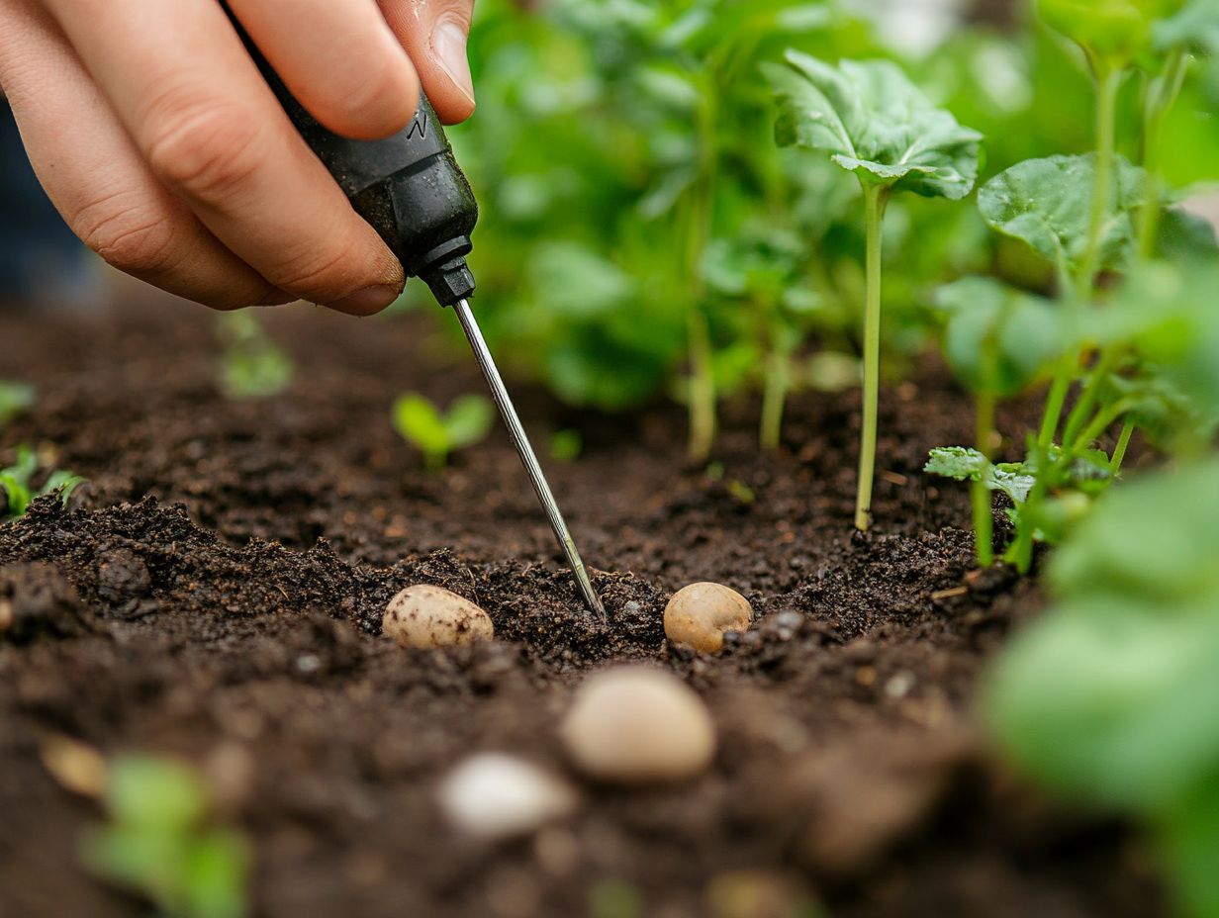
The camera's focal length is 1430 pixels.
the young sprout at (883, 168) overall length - 84 mm.
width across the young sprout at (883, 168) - 35 mm.
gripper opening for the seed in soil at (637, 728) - 20 mm.
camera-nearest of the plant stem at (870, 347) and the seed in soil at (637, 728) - The seed in soil.
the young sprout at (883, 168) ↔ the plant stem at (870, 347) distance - 35 mm.
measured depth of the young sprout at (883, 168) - 241 mm.
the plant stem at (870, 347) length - 63 mm.
